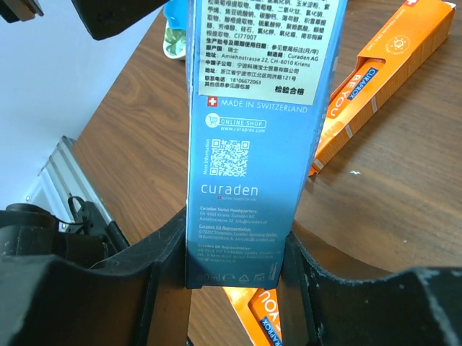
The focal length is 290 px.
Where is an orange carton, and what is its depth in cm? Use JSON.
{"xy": [413, 34], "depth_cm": 21.9}
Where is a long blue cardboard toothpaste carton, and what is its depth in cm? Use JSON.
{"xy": [260, 57], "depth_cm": 7.3}
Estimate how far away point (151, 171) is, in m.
0.389
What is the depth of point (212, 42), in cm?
6.9
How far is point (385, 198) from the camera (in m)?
0.227
